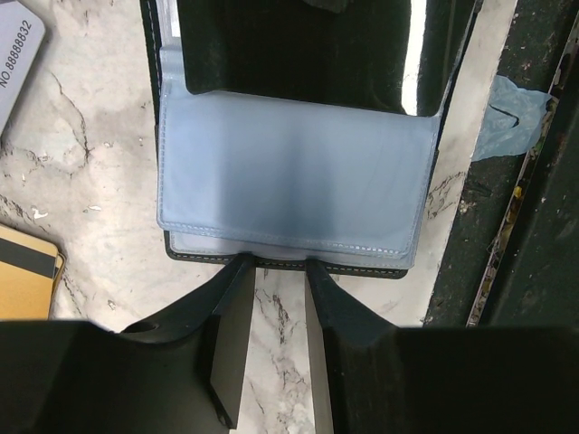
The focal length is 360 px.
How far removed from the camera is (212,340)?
74mm

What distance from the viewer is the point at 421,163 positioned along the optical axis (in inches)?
4.80

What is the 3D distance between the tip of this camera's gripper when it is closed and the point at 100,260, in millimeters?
81

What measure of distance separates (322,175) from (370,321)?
0.195 feet

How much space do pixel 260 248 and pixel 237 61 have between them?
0.07 metres

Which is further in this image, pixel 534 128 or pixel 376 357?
pixel 534 128

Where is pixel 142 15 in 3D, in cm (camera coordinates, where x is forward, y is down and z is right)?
(11.4, -6.7, -4.8)

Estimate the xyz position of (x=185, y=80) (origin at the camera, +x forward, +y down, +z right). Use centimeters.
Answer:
(11.4, -4.6, -3.4)

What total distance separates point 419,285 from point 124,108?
141 millimetres

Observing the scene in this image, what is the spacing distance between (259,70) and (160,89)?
0.119ft

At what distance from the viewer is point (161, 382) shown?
0.170 ft

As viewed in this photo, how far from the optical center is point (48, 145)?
136 millimetres

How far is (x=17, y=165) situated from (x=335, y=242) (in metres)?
0.13

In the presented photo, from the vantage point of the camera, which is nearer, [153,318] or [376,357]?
[376,357]

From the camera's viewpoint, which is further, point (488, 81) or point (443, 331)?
point (488, 81)

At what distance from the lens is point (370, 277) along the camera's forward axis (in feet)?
0.52

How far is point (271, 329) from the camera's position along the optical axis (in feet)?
0.57

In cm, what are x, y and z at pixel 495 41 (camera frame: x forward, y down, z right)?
(11.5, -5.9, 6.7)

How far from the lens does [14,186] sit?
144mm

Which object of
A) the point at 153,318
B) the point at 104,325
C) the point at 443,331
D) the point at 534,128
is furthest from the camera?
the point at 104,325

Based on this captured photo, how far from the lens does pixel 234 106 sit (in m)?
0.12

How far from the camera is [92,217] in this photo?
14.9 centimetres

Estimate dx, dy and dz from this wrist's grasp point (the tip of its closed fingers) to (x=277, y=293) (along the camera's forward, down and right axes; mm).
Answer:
(14, 15, 0)

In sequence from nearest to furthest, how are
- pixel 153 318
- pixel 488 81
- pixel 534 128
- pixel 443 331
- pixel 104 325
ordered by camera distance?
pixel 443 331
pixel 153 318
pixel 488 81
pixel 534 128
pixel 104 325

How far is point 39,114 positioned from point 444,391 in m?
0.16

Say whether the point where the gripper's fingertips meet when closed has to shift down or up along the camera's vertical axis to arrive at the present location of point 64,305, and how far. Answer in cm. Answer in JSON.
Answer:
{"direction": "down", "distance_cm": 2.2}

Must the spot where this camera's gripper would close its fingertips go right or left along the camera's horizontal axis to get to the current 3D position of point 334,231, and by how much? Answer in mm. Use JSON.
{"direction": "right", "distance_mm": 22}
